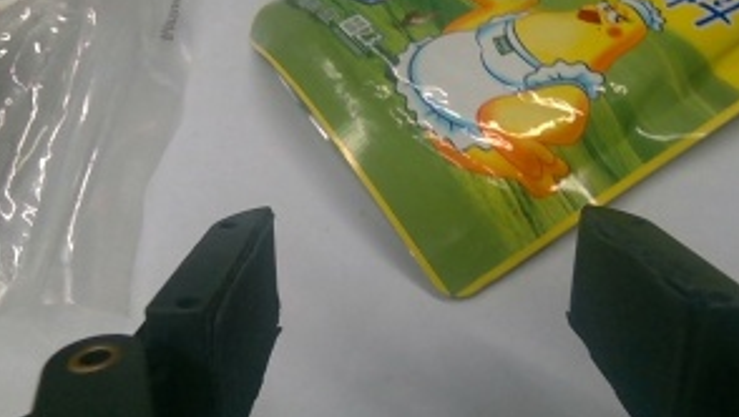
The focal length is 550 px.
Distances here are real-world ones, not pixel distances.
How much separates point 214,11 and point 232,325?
198mm

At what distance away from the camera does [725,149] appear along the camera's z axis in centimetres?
14.8

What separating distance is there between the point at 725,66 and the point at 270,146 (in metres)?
0.138

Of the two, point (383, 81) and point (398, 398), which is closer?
point (398, 398)

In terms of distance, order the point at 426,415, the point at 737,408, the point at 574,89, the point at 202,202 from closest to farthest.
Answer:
1. the point at 737,408
2. the point at 426,415
3. the point at 574,89
4. the point at 202,202

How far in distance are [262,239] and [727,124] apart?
5.41 inches

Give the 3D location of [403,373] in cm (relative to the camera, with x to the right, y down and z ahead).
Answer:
(0.8, 3.9, 12.8)

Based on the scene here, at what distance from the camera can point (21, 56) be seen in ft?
0.667

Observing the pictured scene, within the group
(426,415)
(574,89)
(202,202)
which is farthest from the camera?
(202,202)

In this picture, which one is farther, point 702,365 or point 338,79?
point 338,79

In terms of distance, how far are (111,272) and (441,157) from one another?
0.102 metres

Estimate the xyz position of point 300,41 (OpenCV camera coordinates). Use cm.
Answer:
(-2.2, -5.4, 17.7)

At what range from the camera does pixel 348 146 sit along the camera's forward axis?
0.496 feet

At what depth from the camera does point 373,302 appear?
0.460 ft

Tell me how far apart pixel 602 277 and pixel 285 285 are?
0.284ft

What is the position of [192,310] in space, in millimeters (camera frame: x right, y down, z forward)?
(-22, 12, 67)

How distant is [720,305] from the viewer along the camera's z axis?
65 millimetres

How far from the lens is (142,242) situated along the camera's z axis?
0.547 feet

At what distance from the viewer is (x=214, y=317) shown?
0.225 ft

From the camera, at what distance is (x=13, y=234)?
17.8 cm

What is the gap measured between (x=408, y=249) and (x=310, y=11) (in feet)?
0.306

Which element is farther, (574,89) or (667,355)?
(574,89)

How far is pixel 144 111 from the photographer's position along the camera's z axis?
0.205 m
